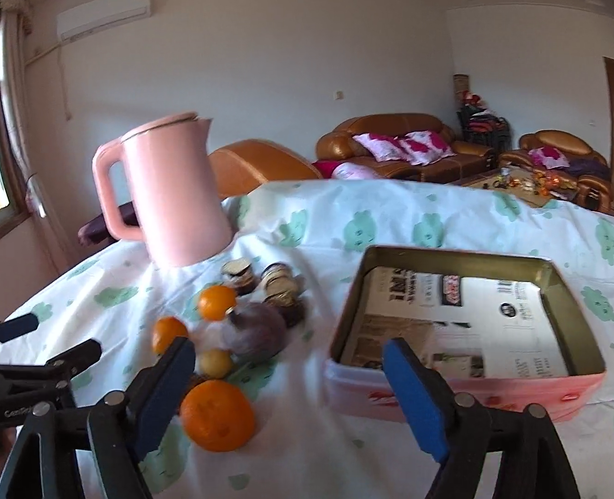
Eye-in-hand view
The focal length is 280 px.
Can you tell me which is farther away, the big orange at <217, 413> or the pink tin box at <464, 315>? pink tin box
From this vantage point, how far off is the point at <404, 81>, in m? 3.044
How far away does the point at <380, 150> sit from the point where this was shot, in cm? 232.7
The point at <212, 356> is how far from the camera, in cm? 19.6
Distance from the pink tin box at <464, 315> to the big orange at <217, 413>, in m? 0.218
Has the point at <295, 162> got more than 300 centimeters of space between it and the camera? no
